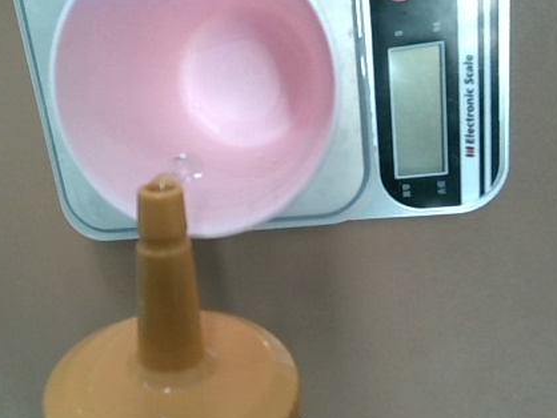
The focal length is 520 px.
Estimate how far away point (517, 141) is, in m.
0.225
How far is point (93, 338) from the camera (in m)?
0.116
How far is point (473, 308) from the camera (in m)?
0.251
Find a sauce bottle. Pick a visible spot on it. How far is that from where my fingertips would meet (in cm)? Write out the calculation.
Where the fingertips would meet: pixel (192, 401), depth ~ 16.4 cm
Sauce bottle: pixel (169, 405), depth ~ 9.6 cm
Forward = object depth - fingertip depth = 9.6 - 16.4 = -6.8 cm
Right of the fingertips ~ 0.0 cm
Down from the fingertips ~ -2.4 cm
Distance = sqrt(forward**2 + right**2 + down**2) = sqrt((-6.8)**2 + 0.0**2 + (-2.4)**2) = 7.2 cm
